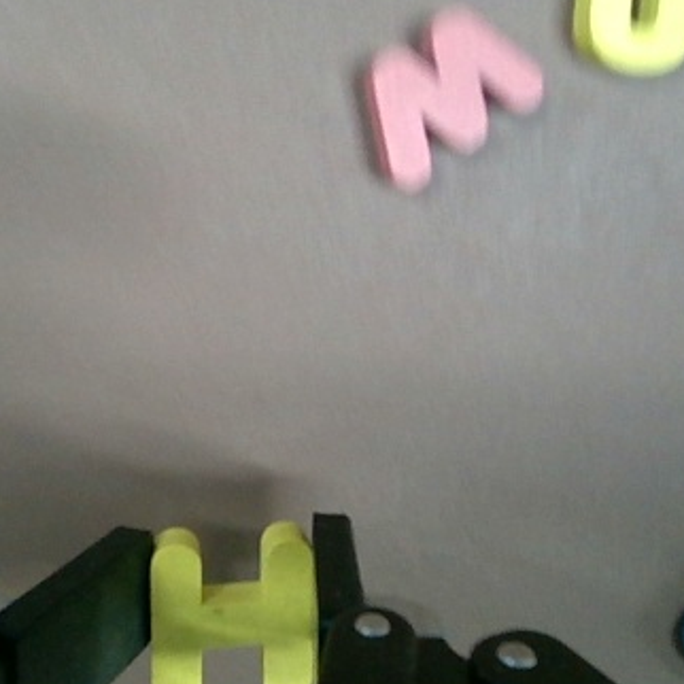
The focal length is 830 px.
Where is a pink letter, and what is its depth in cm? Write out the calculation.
Position in the image: (419, 96)
Edges: (376, 137), (512, 42)
Apparent size = √((512 − 376)² + (137 − 42)²) = 166 px
Real size ≈ 3.3 cm
Depth = focal length × real size / apparent size = 830 × 3.3 / 166 = 16.5 cm
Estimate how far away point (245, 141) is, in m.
0.164
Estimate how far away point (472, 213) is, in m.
0.172
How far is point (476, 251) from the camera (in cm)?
17.3
